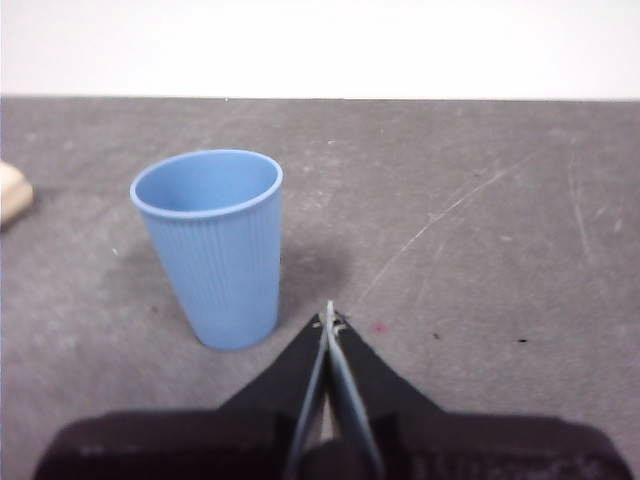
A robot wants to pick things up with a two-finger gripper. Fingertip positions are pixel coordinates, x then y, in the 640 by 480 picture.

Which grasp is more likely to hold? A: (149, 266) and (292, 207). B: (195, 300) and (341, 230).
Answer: A

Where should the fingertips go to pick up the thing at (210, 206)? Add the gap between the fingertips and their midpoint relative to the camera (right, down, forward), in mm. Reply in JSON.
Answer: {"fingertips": [[135, 237], [290, 209]], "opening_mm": 90, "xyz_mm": [-66, -9, 266]}

